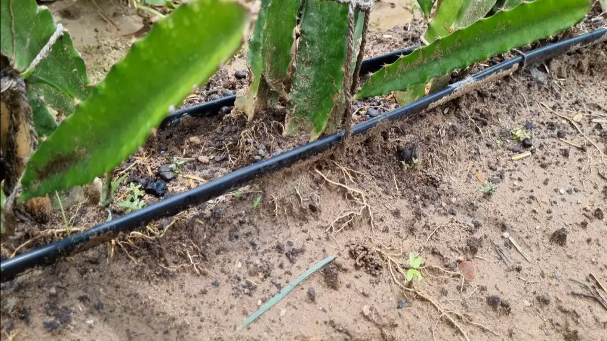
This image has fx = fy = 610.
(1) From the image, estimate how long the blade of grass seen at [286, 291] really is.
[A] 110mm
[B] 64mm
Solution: A
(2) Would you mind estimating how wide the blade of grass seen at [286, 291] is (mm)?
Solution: 6mm
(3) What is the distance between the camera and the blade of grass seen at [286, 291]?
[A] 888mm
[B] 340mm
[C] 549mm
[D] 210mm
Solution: C
